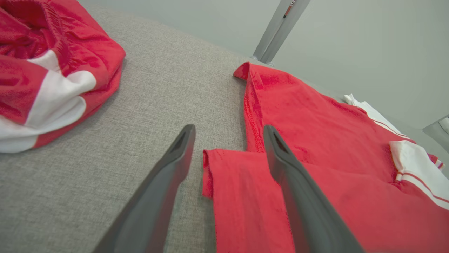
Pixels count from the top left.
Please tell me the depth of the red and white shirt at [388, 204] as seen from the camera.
Depth: 17.0cm.
